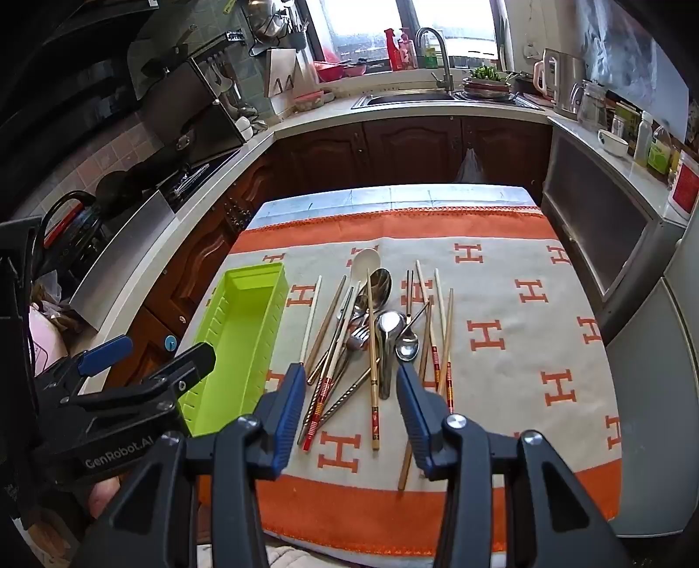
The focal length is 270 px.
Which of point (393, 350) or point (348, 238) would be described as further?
point (348, 238)

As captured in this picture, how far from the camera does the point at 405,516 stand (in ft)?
0.643

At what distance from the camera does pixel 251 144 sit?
0.807 metres

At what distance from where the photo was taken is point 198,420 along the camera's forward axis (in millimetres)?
304

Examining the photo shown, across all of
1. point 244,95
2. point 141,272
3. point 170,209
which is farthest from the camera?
point 244,95

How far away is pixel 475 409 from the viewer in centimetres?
25.1

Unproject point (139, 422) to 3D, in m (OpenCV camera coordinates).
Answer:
(-0.085, 0.049, 0.073)

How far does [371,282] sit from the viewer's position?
0.376 m

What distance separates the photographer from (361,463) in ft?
0.796

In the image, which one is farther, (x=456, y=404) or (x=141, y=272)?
(x=141, y=272)

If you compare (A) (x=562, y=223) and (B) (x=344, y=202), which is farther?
(A) (x=562, y=223)

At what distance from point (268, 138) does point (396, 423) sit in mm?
998

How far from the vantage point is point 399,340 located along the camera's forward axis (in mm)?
314

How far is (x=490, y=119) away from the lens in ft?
2.272

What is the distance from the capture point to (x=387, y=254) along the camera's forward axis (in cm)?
42.4

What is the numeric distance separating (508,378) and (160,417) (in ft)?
1.049

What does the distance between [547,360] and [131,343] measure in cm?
44.2

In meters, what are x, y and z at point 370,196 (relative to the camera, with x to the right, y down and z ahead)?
(0.044, -0.230, 0.559)

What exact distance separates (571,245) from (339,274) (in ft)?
2.533

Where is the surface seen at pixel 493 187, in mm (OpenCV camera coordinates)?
(327, -260, 510)

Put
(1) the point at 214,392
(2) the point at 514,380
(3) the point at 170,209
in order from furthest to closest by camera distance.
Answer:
1. (3) the point at 170,209
2. (1) the point at 214,392
3. (2) the point at 514,380

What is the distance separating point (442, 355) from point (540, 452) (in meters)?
0.250

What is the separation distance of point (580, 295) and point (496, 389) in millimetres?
217
